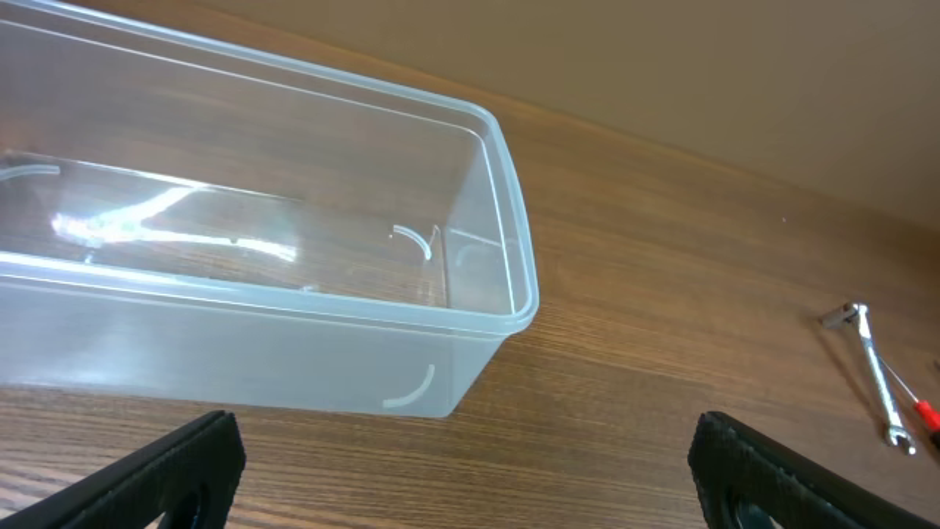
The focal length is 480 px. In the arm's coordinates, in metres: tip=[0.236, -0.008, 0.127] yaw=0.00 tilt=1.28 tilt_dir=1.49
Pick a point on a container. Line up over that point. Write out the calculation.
Container: pixel (266, 244)
Going straight down, the gripper lands: below the picture
Error right in the picture ~ -0.095 m
Error up in the picture ~ 0.188 m
Picture right, in the arm's axes = (cos(yaw), sin(yaw)) = (cos(0.00), sin(0.00)) = (1.000, 0.000)
Picture up, in the arm's axes = (-sin(yaw), cos(yaw)) = (0.000, 1.000)
Move = error right * picture right + error up * picture up = -0.095 * (1.000, 0.000) + 0.188 * (0.000, 1.000) = (-0.095, 0.188) m
New position = tip + move = (0.236, -0.008) + (-0.095, 0.188) = (0.141, 0.180) m
Length of the move = sqrt((-0.095)**2 + 0.188**2) = 0.211 m
Lined up already (within 0.02 m)? 0.211 >= 0.02, so no
